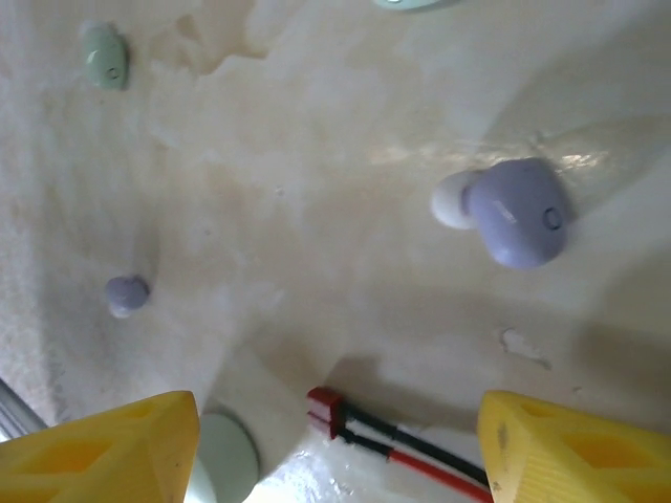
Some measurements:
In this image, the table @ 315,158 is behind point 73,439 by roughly 4.8cm.
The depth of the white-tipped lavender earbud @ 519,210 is 7.6cm.
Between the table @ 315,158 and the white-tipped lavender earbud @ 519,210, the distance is 6.2cm.
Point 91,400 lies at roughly 28.3cm from the camera.
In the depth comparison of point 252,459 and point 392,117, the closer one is point 392,117.
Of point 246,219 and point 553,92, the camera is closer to point 553,92.
